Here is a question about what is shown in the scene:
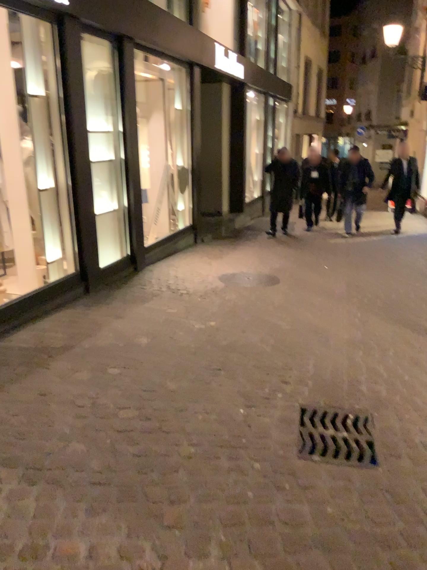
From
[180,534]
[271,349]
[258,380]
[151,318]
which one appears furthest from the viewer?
[151,318]

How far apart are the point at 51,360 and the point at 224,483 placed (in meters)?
1.63

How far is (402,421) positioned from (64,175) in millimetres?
3497

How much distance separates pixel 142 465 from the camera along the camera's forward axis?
2.09m

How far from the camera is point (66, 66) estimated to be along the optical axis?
4195 millimetres

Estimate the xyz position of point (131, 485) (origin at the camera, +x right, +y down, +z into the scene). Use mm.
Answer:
(-338, 856, 1955)

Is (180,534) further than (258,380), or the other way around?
(258,380)

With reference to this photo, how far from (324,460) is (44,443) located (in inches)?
51.9

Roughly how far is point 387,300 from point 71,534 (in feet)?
12.5

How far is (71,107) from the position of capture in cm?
427

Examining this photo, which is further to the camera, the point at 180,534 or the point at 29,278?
the point at 29,278

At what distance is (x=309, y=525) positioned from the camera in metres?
1.76

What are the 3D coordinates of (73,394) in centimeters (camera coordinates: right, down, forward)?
(-80, 66, 270)

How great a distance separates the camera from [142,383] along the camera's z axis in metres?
2.86

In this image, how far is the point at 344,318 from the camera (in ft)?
13.5

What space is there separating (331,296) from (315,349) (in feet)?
4.80

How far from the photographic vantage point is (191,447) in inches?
87.9

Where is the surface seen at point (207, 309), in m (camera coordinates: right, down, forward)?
(-0.05, 0.28, 4.25)

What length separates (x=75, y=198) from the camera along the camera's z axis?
4438 mm

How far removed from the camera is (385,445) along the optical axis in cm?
231

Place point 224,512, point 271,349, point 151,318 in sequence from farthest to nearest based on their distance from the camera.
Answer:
point 151,318, point 271,349, point 224,512

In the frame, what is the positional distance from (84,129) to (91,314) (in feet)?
5.68

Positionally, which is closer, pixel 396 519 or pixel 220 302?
pixel 396 519
